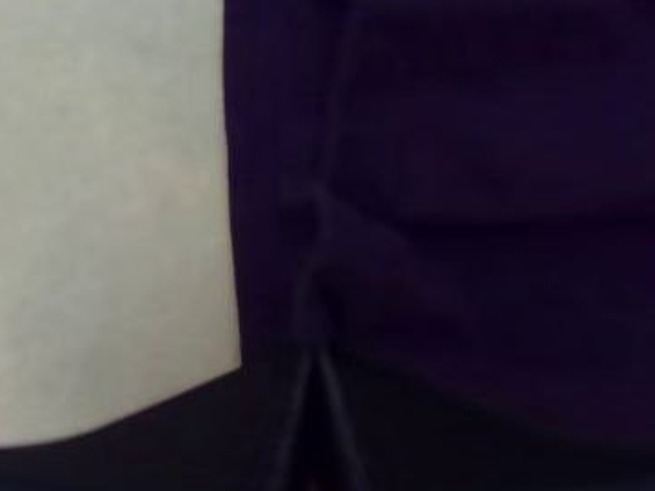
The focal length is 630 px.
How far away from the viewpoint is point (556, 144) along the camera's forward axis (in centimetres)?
14.7

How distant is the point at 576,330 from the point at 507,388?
0.02 metres

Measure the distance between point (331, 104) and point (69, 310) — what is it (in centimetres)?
8.3

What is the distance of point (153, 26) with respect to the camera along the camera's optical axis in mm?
156

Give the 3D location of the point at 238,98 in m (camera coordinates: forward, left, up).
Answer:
(0.154, 0.022, 0.037)

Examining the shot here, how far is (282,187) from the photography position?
14.9 centimetres

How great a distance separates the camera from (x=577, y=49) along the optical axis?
149 mm

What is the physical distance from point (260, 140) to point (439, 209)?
0.05 meters

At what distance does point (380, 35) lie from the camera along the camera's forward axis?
146 millimetres

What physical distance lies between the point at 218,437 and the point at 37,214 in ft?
0.36

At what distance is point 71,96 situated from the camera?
0.499ft

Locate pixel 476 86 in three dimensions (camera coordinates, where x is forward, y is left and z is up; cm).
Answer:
(14.9, -3.7, 3.9)

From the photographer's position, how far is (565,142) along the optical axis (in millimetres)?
147

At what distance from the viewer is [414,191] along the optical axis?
147 mm

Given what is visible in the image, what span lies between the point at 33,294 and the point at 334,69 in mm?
95

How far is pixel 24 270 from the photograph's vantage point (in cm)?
14.7

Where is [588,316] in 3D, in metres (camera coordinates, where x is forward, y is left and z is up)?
(0.150, -0.067, -0.019)
